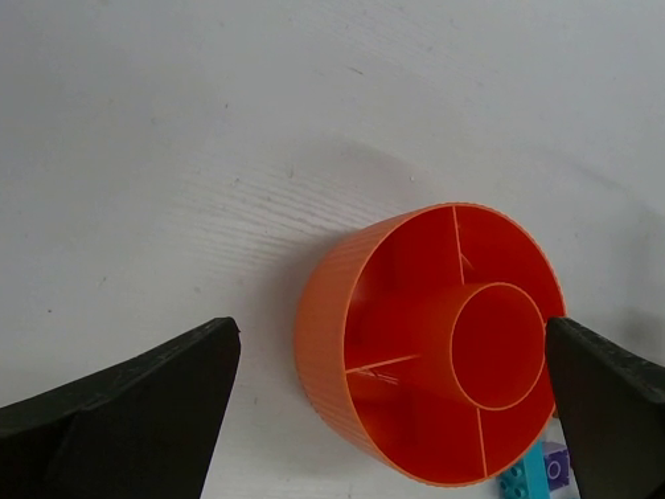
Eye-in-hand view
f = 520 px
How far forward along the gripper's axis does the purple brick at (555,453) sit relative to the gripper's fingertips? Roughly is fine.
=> 6 centimetres
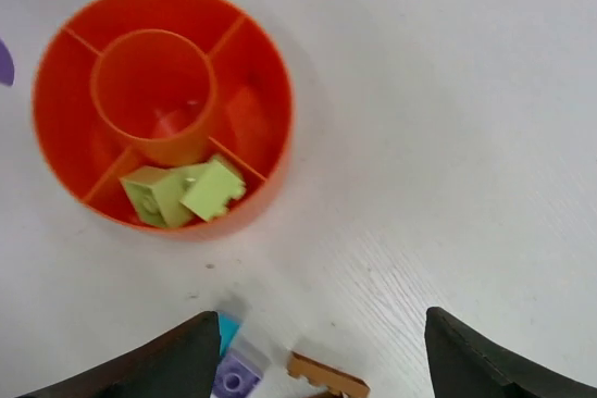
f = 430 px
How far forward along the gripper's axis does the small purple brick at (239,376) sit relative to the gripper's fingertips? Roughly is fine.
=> 6 centimetres
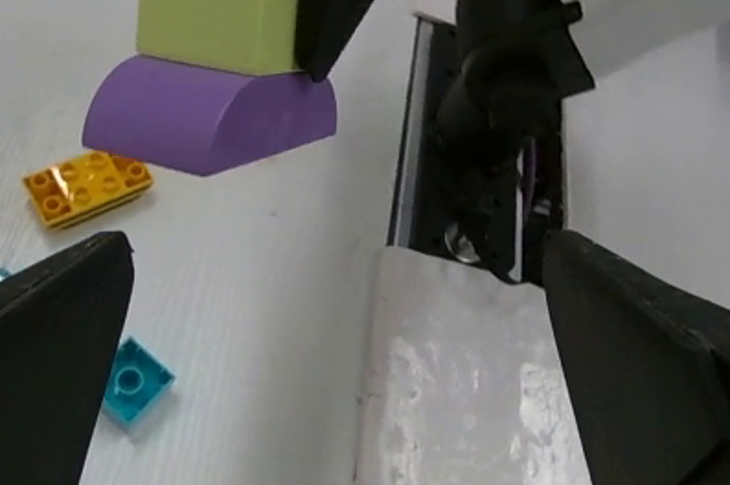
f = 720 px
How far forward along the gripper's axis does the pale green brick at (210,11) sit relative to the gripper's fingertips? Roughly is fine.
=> 4 centimetres
